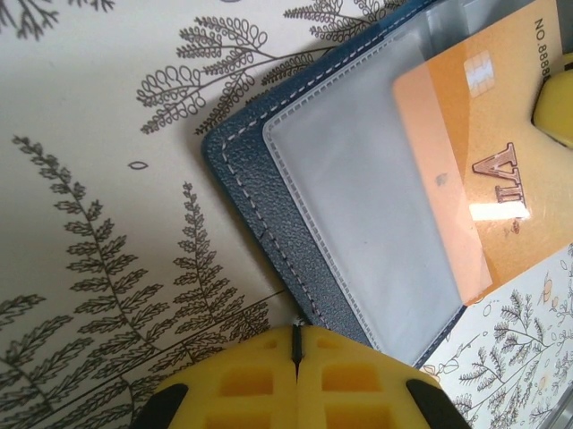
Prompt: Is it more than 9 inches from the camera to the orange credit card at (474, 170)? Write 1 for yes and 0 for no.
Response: 0

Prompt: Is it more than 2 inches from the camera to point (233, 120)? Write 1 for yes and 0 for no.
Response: 1

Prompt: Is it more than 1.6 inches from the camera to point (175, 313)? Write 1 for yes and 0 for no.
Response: 1

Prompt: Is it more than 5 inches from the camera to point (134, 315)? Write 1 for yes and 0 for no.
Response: 0

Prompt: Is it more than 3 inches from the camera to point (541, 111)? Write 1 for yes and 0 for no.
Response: 1

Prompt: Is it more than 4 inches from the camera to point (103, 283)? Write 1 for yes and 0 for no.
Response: 0

